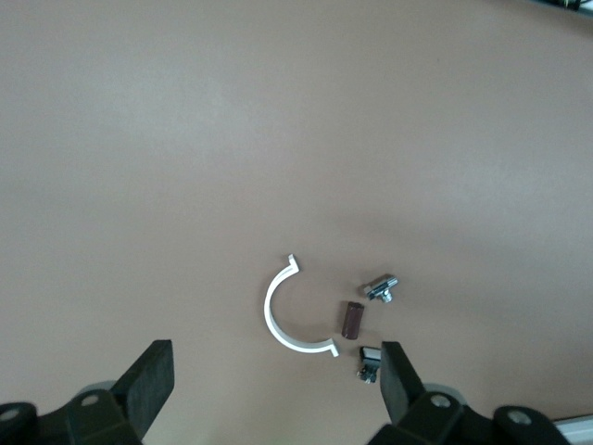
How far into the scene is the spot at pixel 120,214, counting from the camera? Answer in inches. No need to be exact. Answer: 24 inches, roughly.
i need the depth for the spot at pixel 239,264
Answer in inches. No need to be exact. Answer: Looks like 25 inches.
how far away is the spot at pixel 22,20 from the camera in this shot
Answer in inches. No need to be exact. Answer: Its depth is about 22 inches.
